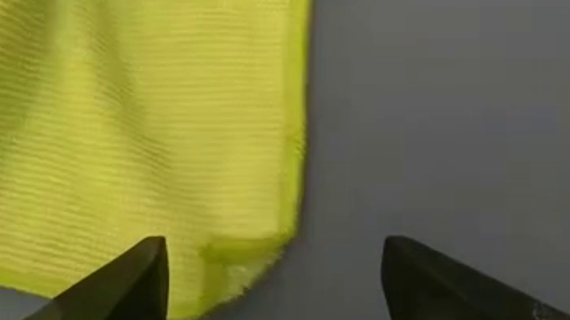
Question: What distance separates point (467, 258) from the camera?
Answer: roughly 12.5 cm

Question: Could you work out the distance between point (321, 39) and point (467, 258)?
Answer: roughly 6.6 cm

Question: Point (20, 299): more than 30 cm from the lens or not?
Answer: nope

Question: Compute the depth of point (353, 296) in camera coordinates.
Answer: roughly 12.2 cm

Question: What's the distance to point (321, 39) from the camera position?
Answer: roughly 14.2 cm

